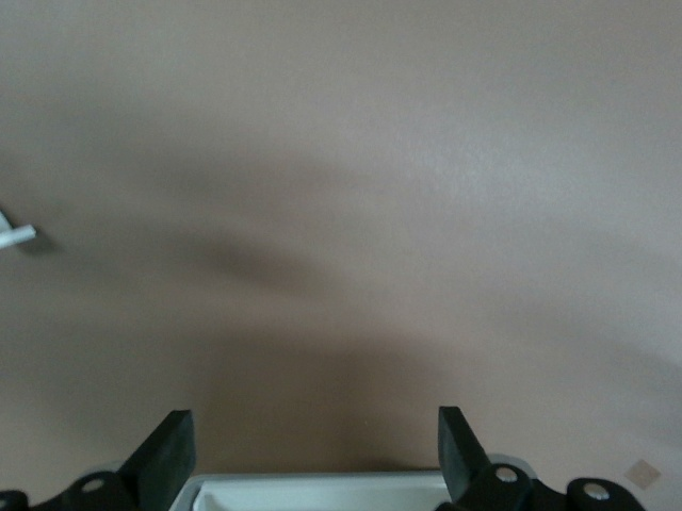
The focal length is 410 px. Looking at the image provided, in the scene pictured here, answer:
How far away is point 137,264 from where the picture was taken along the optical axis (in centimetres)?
32.1

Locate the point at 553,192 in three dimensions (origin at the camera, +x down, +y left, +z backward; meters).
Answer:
(-0.053, -0.163, -0.321)

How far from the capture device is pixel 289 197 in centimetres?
31.3

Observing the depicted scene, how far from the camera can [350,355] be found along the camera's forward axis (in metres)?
0.347

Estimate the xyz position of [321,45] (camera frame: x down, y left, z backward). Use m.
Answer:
(-0.151, 0.016, -0.289)

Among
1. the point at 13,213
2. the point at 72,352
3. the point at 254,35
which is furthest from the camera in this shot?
the point at 72,352

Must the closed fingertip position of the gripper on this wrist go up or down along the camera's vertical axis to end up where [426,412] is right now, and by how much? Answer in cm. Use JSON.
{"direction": "down", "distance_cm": 7.2}

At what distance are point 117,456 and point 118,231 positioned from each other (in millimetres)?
203

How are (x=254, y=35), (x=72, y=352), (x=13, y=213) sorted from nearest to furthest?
1. (x=254, y=35)
2. (x=13, y=213)
3. (x=72, y=352)

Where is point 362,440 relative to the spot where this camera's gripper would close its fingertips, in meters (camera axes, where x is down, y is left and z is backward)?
(0.099, -0.027, -0.203)

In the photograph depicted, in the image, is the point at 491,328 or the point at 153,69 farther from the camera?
the point at 491,328

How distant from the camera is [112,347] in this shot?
336 mm

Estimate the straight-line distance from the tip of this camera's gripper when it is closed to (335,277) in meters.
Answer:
0.173

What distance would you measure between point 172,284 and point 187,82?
15.2 cm

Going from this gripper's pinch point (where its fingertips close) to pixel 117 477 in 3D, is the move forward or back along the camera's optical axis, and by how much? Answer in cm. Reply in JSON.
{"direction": "back", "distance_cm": 5.7}

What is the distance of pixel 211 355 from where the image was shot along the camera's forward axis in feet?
1.121

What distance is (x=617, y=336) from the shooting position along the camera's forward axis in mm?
352

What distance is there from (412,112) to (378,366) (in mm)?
206

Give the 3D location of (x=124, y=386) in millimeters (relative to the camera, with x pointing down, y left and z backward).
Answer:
(107, 186, -345)

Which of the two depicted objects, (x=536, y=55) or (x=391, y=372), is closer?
(x=536, y=55)

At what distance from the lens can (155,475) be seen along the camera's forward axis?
119 millimetres

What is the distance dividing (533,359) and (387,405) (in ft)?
0.433

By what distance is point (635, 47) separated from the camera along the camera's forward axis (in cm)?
29.8

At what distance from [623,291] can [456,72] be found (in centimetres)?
22.7

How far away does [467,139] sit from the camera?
309 millimetres

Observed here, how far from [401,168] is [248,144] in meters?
0.115

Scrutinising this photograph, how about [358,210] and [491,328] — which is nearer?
[358,210]
